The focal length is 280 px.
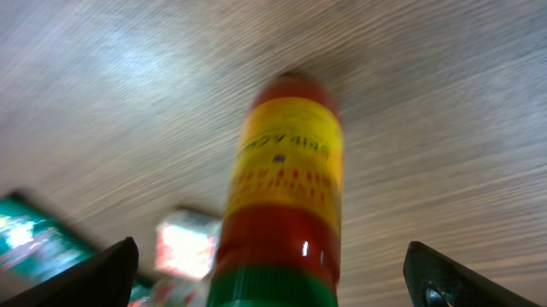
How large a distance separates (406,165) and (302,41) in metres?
0.12

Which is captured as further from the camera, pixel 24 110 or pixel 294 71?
pixel 24 110

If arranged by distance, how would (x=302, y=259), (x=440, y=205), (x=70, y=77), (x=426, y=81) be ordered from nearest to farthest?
(x=302, y=259) → (x=426, y=81) → (x=70, y=77) → (x=440, y=205)

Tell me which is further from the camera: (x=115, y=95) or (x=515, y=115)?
(x=115, y=95)

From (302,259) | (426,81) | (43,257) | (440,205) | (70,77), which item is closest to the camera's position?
(302,259)

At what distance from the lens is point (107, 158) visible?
0.25m

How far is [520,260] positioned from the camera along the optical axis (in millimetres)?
260

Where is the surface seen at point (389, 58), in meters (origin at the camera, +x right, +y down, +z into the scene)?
(0.075, -0.060, 0.175)

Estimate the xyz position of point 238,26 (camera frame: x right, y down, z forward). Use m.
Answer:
(-0.021, -0.081, 0.176)

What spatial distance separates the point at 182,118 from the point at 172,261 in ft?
0.53

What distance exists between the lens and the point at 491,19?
0.16m

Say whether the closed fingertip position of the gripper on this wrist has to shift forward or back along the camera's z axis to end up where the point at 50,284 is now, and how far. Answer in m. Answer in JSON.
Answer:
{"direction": "back", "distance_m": 0.032}

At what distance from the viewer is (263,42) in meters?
0.18

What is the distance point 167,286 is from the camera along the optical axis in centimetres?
31.7

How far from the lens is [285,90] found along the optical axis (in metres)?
0.17

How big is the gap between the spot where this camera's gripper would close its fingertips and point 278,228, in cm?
1.2

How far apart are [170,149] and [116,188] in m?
0.09

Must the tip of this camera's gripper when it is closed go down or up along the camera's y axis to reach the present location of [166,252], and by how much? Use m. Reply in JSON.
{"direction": "down", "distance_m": 0.068}

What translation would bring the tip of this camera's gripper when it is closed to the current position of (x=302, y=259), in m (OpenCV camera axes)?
(0.011, 0.003, 0.003)

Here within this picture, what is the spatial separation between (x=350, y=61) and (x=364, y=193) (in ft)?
0.38

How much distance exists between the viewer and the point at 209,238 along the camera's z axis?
26.3cm

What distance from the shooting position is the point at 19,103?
9.16 inches

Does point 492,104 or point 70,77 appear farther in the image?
point 70,77

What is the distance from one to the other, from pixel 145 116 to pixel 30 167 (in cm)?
15.6

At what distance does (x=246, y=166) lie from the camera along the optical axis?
133 millimetres

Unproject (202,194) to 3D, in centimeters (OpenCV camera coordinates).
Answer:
(-6.4, 3.9, 26.4)

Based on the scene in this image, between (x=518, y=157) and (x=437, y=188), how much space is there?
57 mm
